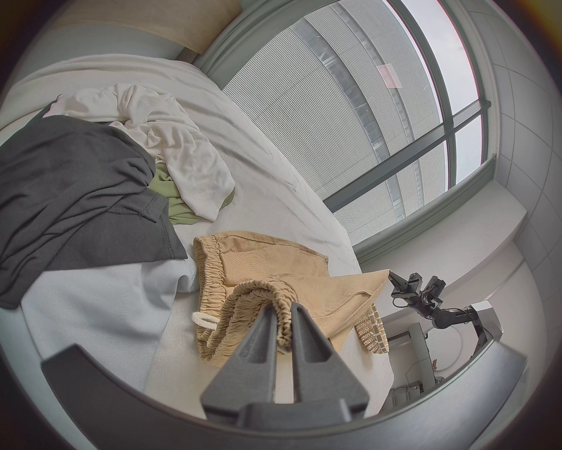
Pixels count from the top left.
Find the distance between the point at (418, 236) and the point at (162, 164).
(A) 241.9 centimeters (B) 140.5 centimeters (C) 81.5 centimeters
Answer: A
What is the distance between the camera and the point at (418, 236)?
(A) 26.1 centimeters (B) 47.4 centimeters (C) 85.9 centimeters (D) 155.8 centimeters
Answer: D
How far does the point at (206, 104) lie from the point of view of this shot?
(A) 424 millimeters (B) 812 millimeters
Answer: A
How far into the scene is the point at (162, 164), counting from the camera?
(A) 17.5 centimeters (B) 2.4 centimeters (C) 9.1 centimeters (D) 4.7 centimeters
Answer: A
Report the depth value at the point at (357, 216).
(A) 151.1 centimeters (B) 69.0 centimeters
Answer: A
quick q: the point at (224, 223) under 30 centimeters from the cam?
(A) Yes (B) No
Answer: A
